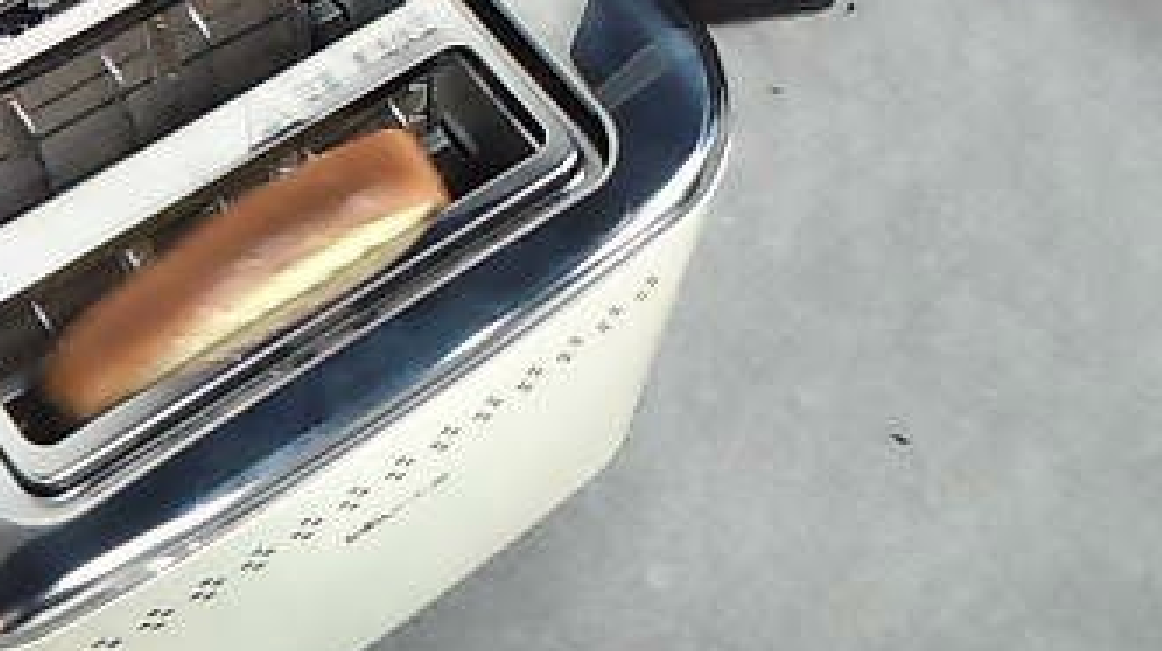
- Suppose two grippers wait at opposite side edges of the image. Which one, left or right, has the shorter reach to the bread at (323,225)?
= left
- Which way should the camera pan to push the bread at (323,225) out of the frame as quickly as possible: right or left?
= right
